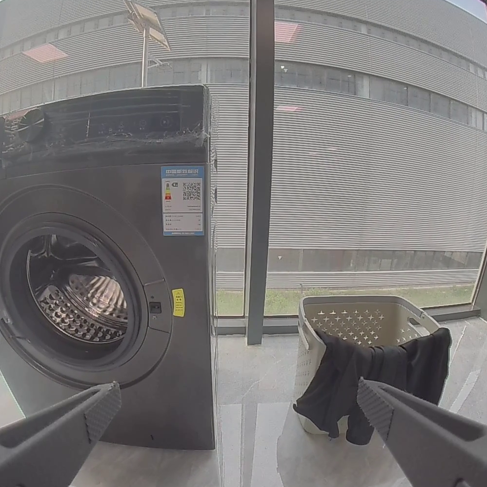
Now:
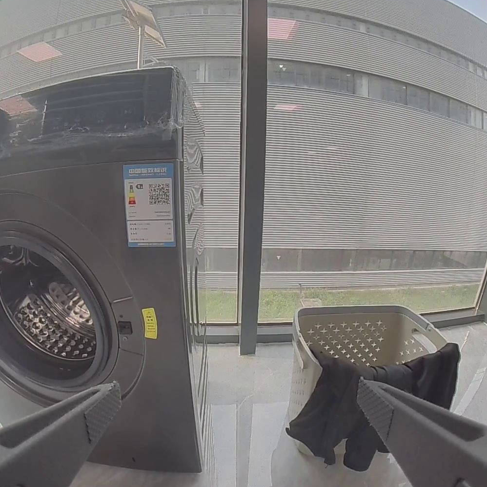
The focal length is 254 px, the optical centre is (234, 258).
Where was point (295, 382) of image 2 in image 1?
[301, 365]
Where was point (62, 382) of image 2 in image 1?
[89, 362]
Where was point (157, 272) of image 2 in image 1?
[187, 257]
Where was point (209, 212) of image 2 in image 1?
[219, 212]
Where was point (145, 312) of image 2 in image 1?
[174, 292]
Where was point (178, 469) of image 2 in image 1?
[193, 446]
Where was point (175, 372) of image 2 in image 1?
[198, 348]
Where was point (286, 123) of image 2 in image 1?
[289, 123]
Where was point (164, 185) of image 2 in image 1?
[196, 184]
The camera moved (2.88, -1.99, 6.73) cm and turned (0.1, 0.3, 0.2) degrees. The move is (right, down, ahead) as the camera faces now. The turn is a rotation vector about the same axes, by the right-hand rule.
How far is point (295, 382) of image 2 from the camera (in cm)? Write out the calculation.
Match in image 1: (301, 365)
Lens distortion: too large to triangulate
Depth ≈ 66.9 cm
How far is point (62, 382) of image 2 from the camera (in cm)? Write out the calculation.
Match in image 1: (89, 362)
Lens distortion: too large to triangulate
Depth ≈ 42.7 cm
